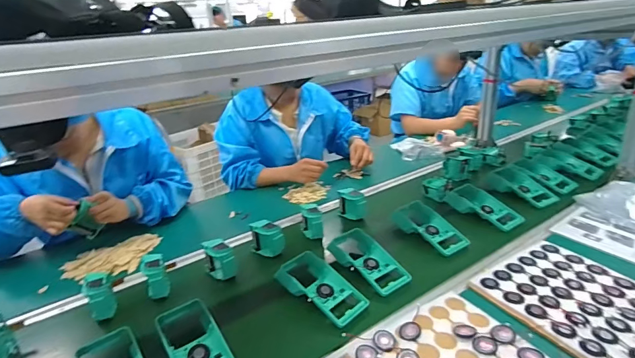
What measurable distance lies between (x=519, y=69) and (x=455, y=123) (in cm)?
97.4

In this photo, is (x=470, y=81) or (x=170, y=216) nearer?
(x=170, y=216)

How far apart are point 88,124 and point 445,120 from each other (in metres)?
1.354

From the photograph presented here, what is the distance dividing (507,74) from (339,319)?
2078mm

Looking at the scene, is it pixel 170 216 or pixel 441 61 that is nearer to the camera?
pixel 170 216

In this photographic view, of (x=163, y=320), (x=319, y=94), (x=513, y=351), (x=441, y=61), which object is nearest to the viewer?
(x=513, y=351)

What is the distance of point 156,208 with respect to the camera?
1.051 meters

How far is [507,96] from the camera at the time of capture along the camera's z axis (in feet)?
7.372

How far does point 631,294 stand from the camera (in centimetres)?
66.9

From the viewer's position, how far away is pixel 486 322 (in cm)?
62.3

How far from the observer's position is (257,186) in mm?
1284

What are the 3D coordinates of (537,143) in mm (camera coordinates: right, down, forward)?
(849, -136, 1436)

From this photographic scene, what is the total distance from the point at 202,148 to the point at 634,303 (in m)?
2.640

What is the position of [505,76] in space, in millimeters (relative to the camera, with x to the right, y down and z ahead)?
(1108, -604, 2188)

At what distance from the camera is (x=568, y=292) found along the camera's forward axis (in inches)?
26.79

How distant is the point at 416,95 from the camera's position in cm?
185.9

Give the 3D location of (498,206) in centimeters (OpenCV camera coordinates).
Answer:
(48.3, 7.3, 99.6)

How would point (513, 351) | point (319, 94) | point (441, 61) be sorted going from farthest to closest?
point (441, 61), point (319, 94), point (513, 351)

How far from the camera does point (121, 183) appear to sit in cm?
104.7

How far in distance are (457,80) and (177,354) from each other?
1799 millimetres

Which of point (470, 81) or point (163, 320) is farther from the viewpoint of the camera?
point (470, 81)

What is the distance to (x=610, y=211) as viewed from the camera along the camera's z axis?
3.060ft

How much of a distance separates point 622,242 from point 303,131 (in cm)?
93.3
